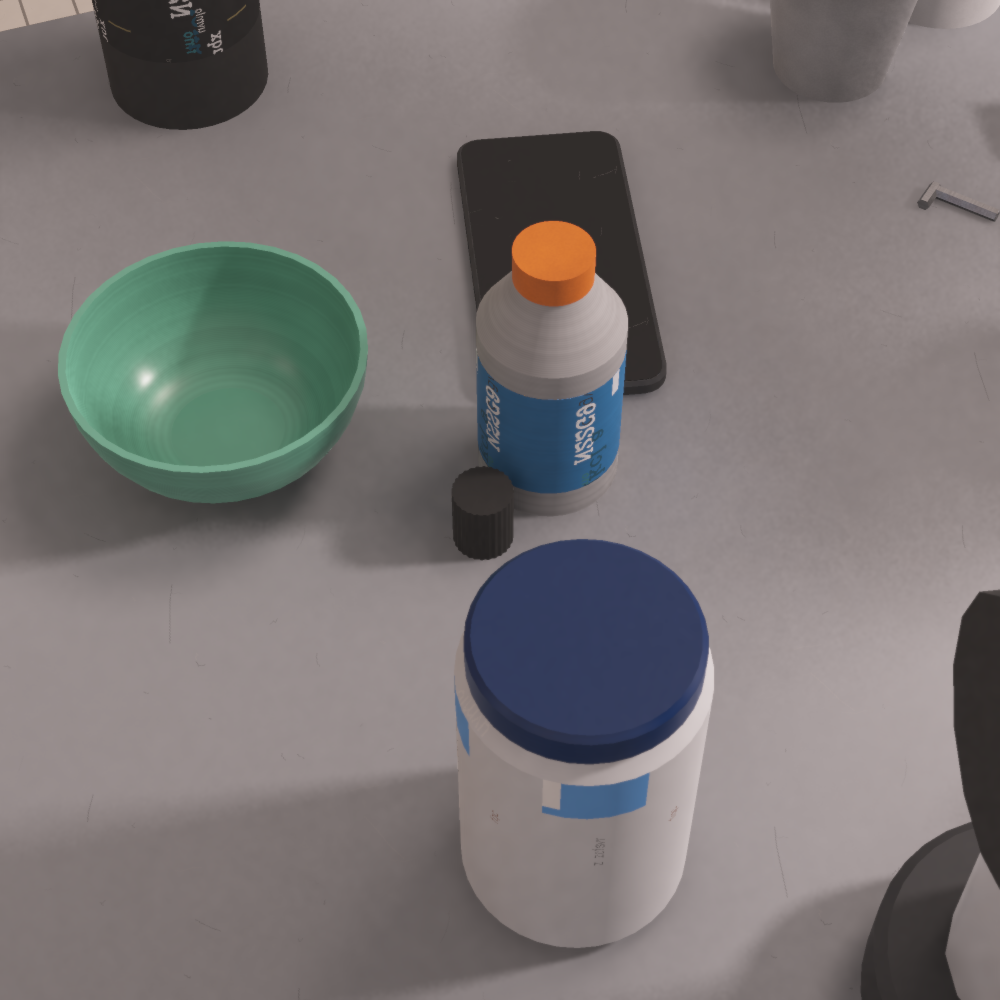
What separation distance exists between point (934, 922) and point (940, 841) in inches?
1.19

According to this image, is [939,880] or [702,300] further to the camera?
[702,300]

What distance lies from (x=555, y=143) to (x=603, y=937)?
15.49 inches

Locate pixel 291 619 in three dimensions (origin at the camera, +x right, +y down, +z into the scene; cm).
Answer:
(-8.0, 4.6, 72.7)

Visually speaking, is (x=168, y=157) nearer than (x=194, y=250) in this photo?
No

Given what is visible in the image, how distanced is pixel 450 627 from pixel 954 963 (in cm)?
22.7

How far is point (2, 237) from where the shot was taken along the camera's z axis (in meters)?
0.85

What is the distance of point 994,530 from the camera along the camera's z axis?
2.467ft

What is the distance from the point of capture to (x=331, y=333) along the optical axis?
30.52 inches

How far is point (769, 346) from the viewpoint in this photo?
2.661 feet

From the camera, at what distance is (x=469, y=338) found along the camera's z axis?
32.06 inches

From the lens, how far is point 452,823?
674 millimetres

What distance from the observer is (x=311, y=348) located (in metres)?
0.79

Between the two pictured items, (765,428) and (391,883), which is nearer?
(391,883)

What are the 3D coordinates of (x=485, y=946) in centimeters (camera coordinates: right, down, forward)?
(-0.5, 15.2, 64.6)

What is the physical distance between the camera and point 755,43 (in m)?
0.93

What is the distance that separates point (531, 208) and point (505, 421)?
167 mm
